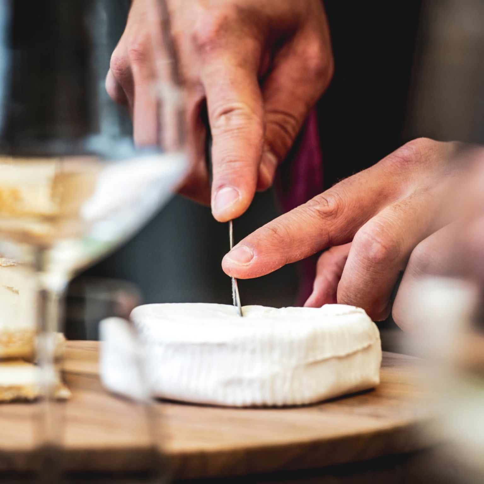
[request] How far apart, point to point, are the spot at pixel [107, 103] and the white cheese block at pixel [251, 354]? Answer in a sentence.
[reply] I get 0.140 m.
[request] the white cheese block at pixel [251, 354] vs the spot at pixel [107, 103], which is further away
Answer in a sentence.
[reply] The white cheese block at pixel [251, 354] is farther.
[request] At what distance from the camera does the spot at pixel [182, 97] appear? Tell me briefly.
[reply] Estimated at 0.278 m.
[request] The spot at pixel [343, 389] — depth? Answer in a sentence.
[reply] Its depth is about 0.383 m.
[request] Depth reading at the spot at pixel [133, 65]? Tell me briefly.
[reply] Estimated at 0.272 m.
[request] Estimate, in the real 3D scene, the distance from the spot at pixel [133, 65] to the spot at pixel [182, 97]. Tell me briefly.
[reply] 0.018 m
